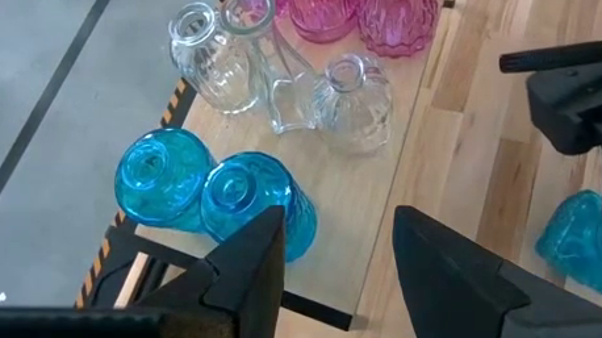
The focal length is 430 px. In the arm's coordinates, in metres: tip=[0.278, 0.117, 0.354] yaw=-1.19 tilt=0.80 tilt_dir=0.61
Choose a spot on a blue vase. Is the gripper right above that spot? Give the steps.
Blue vase: pixel (249, 186)
Going straight down, the gripper lands at: (401, 311)
Gap right in the picture ≈ -0.071 m
Gap up in the picture ≈ 0.056 m
Picture right, in the arm's axes = (cos(yaw), sin(yaw)) = (cos(-1.19), sin(-1.19)) = (0.372, -0.928)
Picture up, in the arm's axes = (-sin(yaw), cos(yaw)) = (0.928, 0.372)
Move = gap right × picture right + gap up × picture up = -0.071 × (0.372, -0.928) + 0.056 × (0.928, 0.372) = (0.026, 0.087) m
New position = tip + move = (0.278, 0.117) + (0.026, 0.087) = (0.304, 0.204) m
Length of the move = √(0.026² + 0.087²) = 0.091 m
Lined up (within 0.02 m)? 0.091 ≥ 0.02, so no
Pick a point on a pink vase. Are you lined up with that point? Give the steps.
Pink vase: pixel (398, 1)
Going straight down, the gripper lands at: (401, 311)
Gap right in the picture ≈ 0.026 m
Gap up in the picture ≈ 0.219 m
Picture right, in the arm's axes = (cos(yaw), sin(yaw)) = (cos(-1.19), sin(-1.19)) = (0.372, -0.928)
Picture up, in the arm's axes = (-sin(yaw), cos(yaw)) = (0.928, 0.372)
Move = gap right × picture right + gap up × picture up = 0.026 × (0.372, -0.928) + 0.219 × (0.928, 0.372) = (0.213, 0.057) m
New position = tip + move = (0.278, 0.117) + (0.213, 0.057) = (0.491, 0.174) m
Length of the move = √(0.213² + 0.057²) = 0.220 m
Lined up (within 0.02 m)? 0.220 ≥ 0.02, so no
